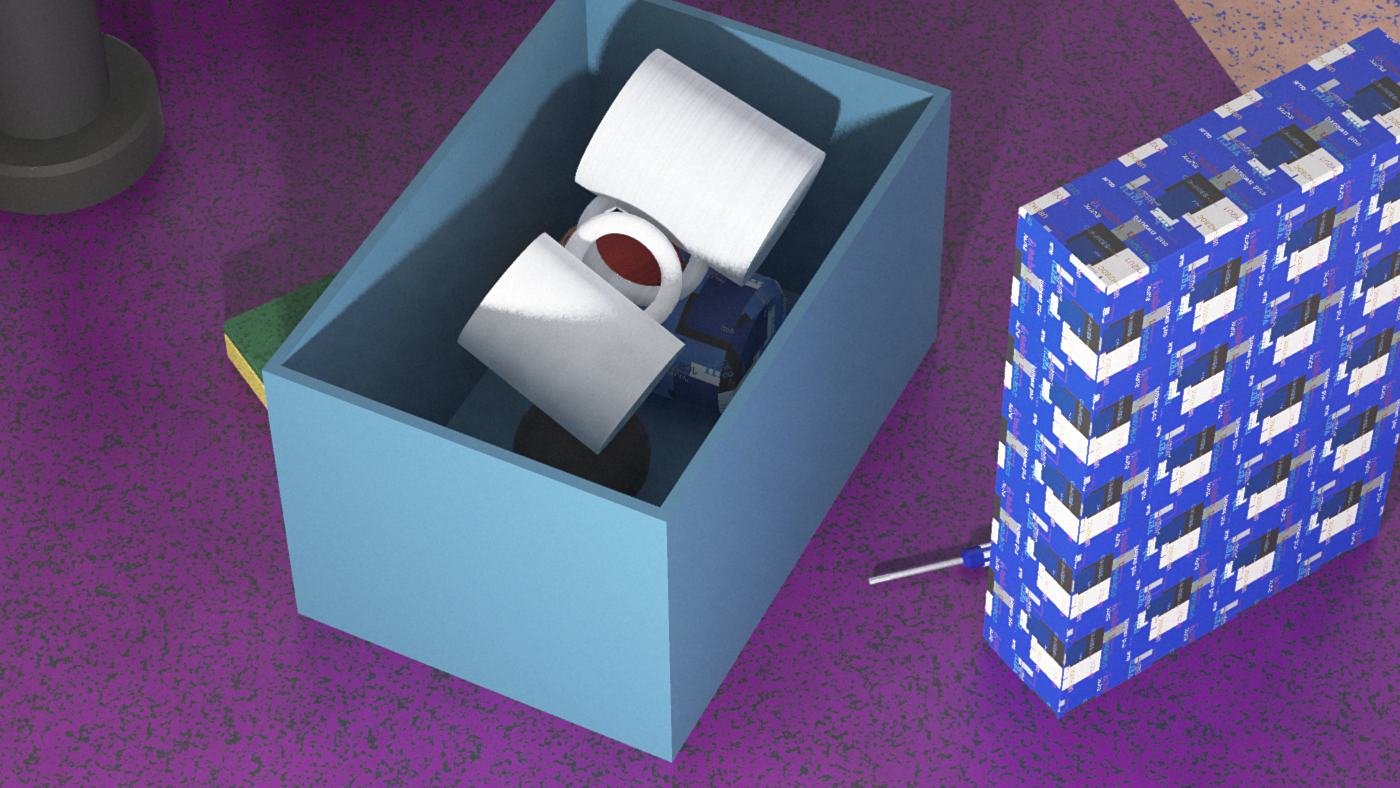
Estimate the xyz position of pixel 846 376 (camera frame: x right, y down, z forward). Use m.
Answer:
(0.070, -0.008, 1.632)

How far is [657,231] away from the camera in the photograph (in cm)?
162.0

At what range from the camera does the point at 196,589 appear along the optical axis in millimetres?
1651

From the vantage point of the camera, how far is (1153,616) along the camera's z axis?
158.4cm

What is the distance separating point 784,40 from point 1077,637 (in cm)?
32.7

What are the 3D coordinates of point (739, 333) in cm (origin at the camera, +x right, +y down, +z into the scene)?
(1.9, -2.9, 166.9)

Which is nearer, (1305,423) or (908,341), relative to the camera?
(1305,423)

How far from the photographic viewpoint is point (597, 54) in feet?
5.654

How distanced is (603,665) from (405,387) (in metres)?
0.190

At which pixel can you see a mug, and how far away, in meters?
(578, 331), 1.575 meters

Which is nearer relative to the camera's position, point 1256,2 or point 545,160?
point 545,160

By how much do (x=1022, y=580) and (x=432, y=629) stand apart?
27.4 centimetres

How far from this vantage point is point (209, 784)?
1.573 m

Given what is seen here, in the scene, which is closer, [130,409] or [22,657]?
[22,657]

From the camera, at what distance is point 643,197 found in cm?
162.0

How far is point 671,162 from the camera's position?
1.608 m

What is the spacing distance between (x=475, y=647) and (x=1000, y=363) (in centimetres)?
32.9

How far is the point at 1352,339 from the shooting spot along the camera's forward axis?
60.21 inches
